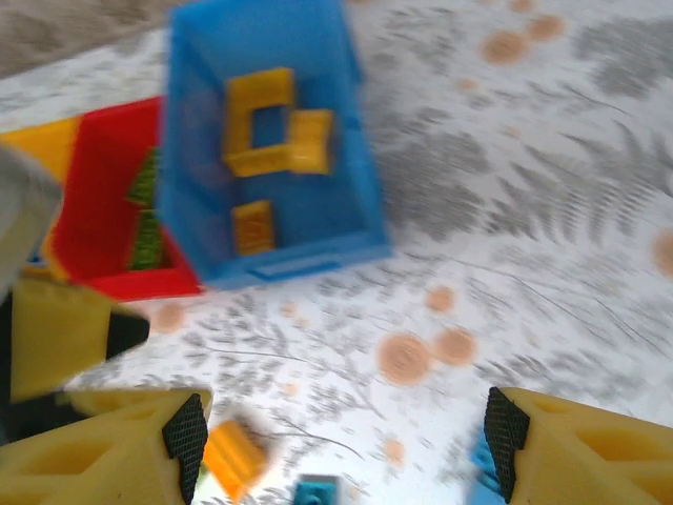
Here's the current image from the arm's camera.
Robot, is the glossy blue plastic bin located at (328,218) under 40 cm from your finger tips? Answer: yes
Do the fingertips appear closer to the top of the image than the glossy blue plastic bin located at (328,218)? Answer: no
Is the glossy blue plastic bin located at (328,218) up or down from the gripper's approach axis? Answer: down
